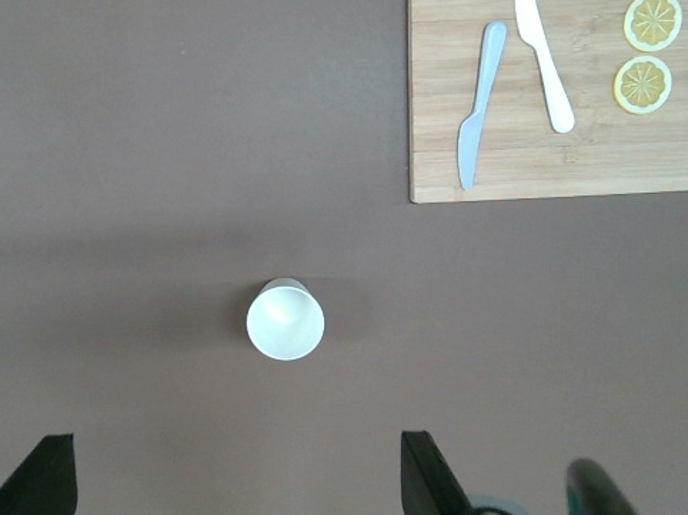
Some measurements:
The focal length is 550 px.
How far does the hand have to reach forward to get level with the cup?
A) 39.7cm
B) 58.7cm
A)

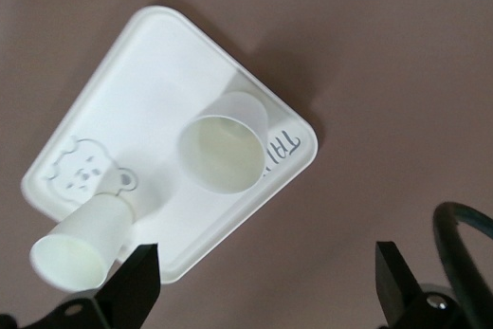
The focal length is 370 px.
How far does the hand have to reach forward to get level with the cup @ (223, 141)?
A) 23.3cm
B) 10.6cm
A)

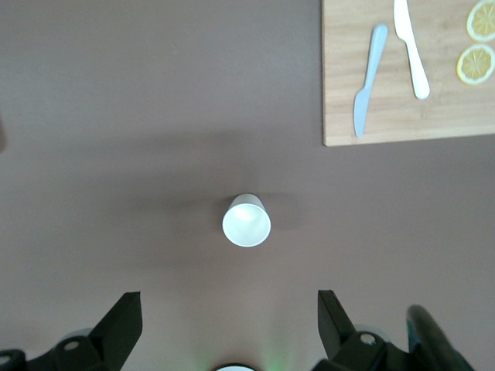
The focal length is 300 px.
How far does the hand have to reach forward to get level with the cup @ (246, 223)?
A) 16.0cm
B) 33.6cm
B)

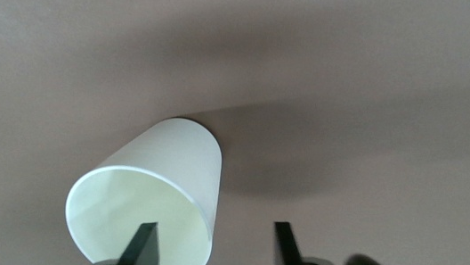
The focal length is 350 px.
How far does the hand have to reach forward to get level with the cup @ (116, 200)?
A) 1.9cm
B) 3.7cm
B)

